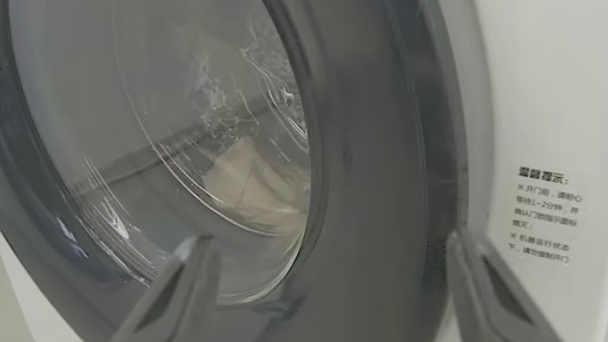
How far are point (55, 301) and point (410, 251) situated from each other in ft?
1.20

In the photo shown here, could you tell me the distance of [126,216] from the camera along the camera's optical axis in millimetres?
483

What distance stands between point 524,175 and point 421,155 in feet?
0.19

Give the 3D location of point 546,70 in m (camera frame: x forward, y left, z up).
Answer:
(0.233, -0.098, 0.041)

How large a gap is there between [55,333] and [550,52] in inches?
23.27

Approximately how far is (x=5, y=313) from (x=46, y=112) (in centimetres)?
63.6

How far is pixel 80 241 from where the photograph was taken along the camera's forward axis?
483mm

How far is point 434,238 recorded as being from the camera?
0.24 m

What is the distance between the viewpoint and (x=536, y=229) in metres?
0.26

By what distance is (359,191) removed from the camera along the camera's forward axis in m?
0.25

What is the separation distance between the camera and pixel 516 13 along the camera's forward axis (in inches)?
9.07

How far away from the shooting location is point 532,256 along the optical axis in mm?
270

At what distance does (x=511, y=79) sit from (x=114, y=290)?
354mm

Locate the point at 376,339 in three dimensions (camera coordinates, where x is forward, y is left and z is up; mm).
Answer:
(292, -36, -84)

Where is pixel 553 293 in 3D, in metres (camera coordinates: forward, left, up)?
(0.270, -0.117, -0.058)

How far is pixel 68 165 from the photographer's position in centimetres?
48.6

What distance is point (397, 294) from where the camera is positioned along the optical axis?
26.6 centimetres
